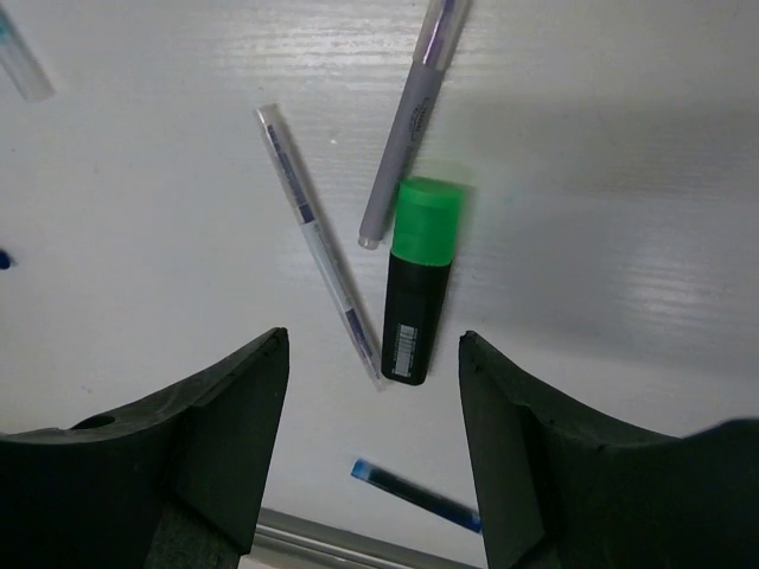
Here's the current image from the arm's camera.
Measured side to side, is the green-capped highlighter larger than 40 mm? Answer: No
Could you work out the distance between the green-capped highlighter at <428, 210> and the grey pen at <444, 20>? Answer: Measured in 3D, the distance from the green-capped highlighter at <428, 210> to the grey pen at <444, 20> is 69 mm.
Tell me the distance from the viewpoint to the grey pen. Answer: From the lens, the grey pen is about 166 mm away.
